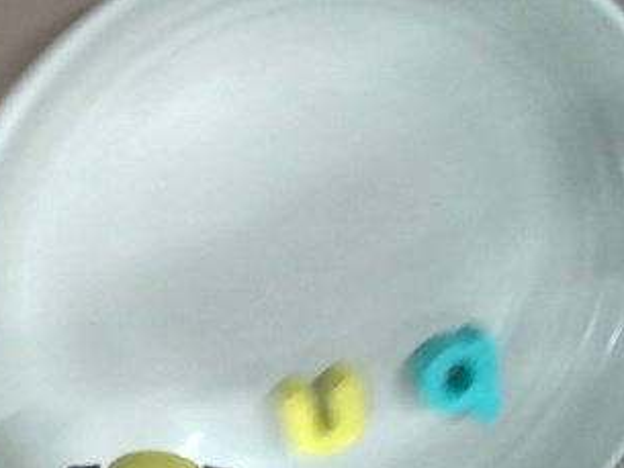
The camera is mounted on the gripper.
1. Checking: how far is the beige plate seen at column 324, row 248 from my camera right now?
21.7 cm from the camera.
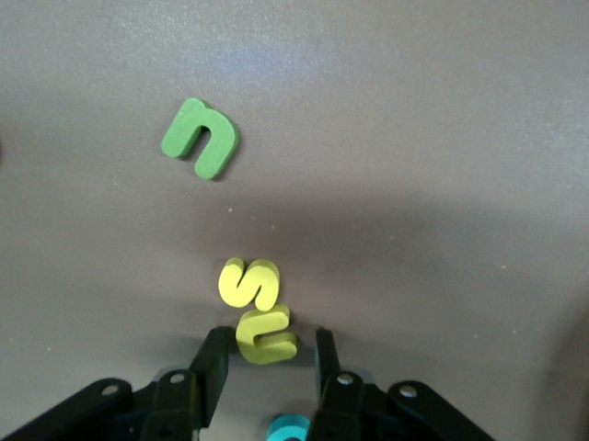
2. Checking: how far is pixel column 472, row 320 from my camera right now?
15.7 cm from the camera.
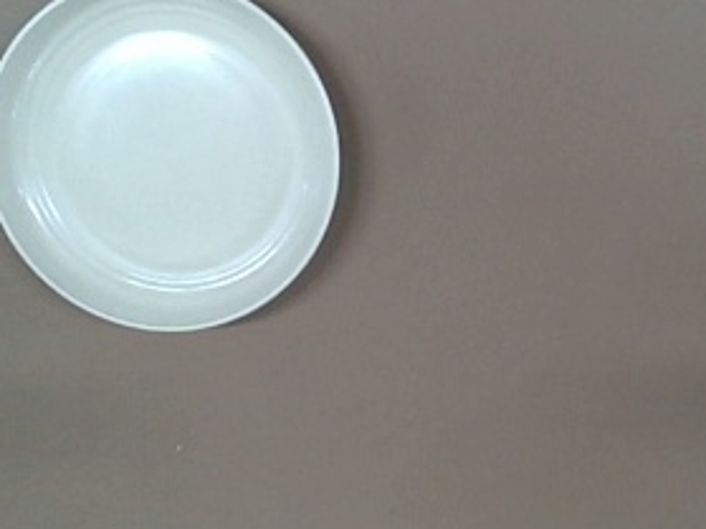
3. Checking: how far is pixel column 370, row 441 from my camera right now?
59.7 cm from the camera.
